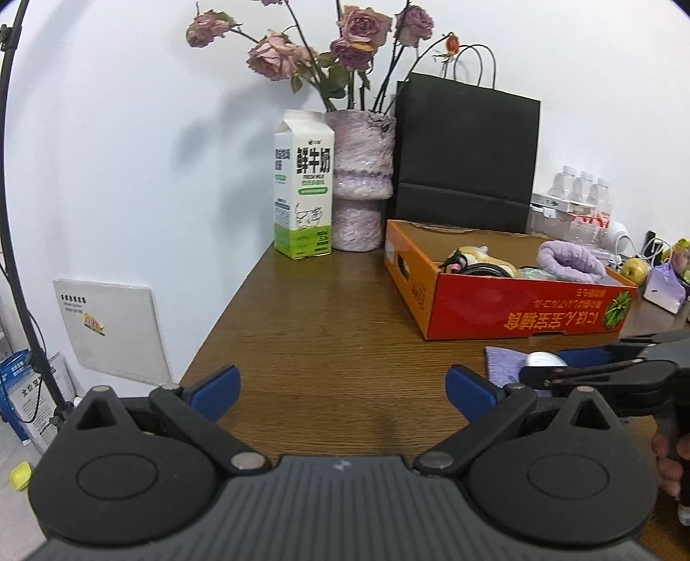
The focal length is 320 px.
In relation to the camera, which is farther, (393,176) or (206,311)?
(206,311)

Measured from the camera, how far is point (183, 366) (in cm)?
81.7

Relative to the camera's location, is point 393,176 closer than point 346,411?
No

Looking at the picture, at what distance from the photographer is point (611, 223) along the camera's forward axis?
0.594 meters

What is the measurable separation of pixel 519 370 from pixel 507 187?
380 millimetres

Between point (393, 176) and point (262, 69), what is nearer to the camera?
point (262, 69)

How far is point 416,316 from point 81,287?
0.927 metres

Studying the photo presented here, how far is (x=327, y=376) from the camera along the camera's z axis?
0.256m

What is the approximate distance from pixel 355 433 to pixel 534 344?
0.759 feet

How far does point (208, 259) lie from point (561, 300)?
680mm

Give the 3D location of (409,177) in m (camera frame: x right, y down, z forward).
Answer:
(0.110, -0.185, 0.512)

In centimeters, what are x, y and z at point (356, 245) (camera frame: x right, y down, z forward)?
(2.3, -7.4, 55.5)

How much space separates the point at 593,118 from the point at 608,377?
2.492 feet

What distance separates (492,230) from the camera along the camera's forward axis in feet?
1.629

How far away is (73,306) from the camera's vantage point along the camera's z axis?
2.424 ft

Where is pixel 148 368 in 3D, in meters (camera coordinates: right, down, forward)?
(-0.580, 0.239, 0.813)

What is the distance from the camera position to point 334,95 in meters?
0.454

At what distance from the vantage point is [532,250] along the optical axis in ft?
1.695

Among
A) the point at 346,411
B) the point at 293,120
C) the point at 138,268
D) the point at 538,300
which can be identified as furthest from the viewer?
the point at 138,268

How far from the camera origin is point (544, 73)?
0.500 meters

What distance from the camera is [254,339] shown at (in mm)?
296

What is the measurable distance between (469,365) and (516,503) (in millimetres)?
250

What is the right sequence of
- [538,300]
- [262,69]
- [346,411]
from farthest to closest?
[262,69]
[538,300]
[346,411]
